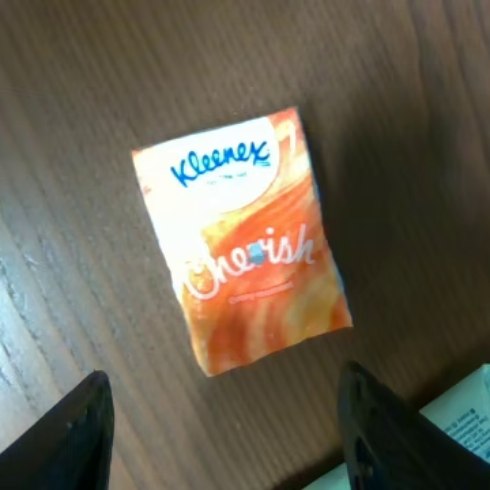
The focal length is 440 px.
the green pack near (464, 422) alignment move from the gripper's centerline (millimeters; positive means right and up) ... (+91, -56)
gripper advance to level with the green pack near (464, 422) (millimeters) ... 48
